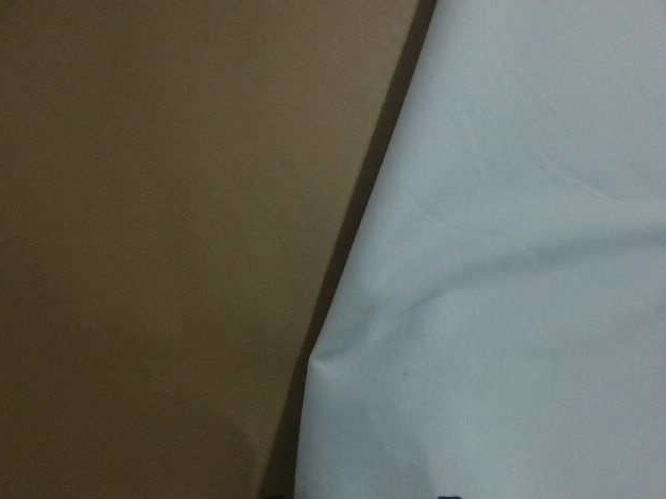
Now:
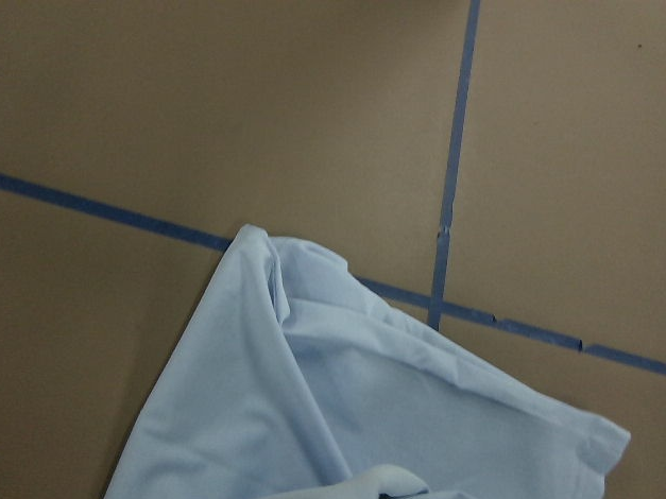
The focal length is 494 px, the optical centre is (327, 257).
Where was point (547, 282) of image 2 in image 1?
out of view
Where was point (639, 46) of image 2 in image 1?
out of view
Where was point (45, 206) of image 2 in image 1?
out of view
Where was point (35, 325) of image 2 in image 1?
out of view
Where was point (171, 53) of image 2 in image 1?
out of view
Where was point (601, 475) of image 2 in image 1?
out of view
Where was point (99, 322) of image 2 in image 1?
out of view
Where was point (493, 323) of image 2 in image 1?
out of view
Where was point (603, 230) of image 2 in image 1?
out of view
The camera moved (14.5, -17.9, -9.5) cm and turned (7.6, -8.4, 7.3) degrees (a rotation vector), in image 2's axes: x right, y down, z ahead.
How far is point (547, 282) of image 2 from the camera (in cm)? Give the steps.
Same point in image 1: out of view, so can't triangulate
Depth ≈ 40.0 cm
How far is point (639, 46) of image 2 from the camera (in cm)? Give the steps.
Same point in image 1: out of view, so can't triangulate
Depth ≈ 50.9 cm
